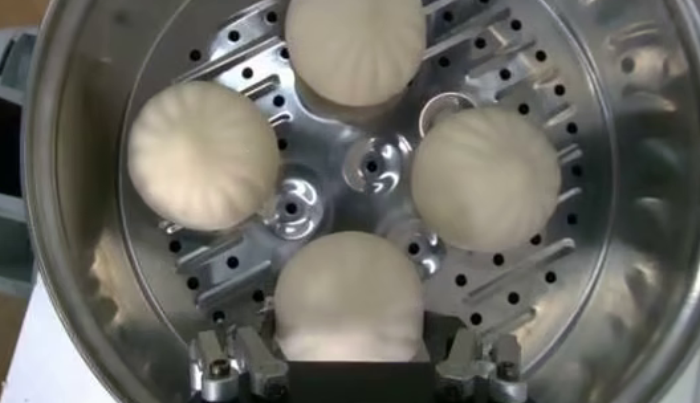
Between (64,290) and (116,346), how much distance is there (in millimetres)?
30

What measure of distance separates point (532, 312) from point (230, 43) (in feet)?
0.742

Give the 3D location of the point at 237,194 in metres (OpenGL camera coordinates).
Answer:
(-0.053, 0.003, -0.202)

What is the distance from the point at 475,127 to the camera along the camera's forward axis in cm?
21.3

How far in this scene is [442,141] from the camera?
21.8cm

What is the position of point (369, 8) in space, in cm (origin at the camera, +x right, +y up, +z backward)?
(0.8, 9.0, -20.6)

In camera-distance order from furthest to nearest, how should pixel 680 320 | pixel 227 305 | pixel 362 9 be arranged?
pixel 227 305, pixel 362 9, pixel 680 320

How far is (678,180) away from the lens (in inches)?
7.55

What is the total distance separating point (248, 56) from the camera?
0.246 m

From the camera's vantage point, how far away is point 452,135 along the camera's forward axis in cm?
21.6

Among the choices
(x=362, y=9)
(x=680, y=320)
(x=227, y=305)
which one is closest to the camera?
(x=680, y=320)

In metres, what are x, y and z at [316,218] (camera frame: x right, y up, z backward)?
(-0.019, -0.009, -0.241)

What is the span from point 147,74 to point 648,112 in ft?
0.836

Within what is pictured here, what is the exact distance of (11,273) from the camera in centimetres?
85.0

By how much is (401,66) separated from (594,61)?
11.0 cm

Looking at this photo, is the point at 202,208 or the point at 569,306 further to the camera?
the point at 569,306

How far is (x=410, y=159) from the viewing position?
24.4 cm

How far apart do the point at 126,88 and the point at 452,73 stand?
0.179m

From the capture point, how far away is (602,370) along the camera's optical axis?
19.1 centimetres

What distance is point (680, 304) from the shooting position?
0.177 metres

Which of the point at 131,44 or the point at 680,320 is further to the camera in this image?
the point at 131,44

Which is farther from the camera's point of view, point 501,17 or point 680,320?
point 501,17

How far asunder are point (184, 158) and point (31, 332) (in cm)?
30.0
